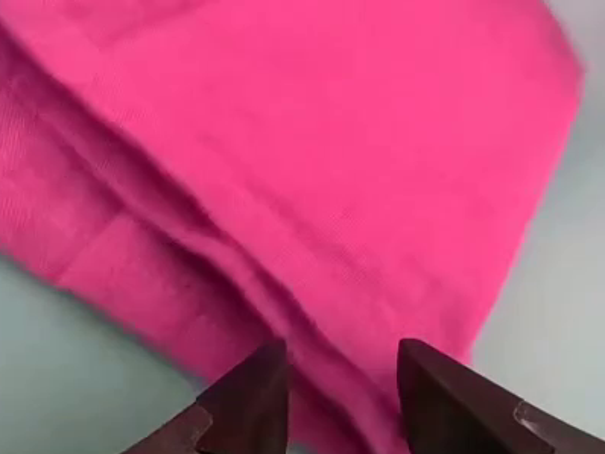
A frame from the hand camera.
> distance left right from fingers to the soft magenta-purple folded towel at (309, 198) in cm? Reply in plain English.
The left/right displacement of the soft magenta-purple folded towel at (309, 198) relative to the tool tip is 0.7 cm left.
> What's the distance to the soft magenta-purple folded towel at (309, 198) from the camera position in cm? Reply in plain English.
In this image, the depth of the soft magenta-purple folded towel at (309, 198) is roughly 12.9 cm.
> What vertical correction in the tool frame aligns the tool tip with the soft magenta-purple folded towel at (309, 198) in cm? Reply in plain English.
In the gripper's frame, the soft magenta-purple folded towel at (309, 198) sits relative to its pointing line, up or down, at 3.1 cm up.
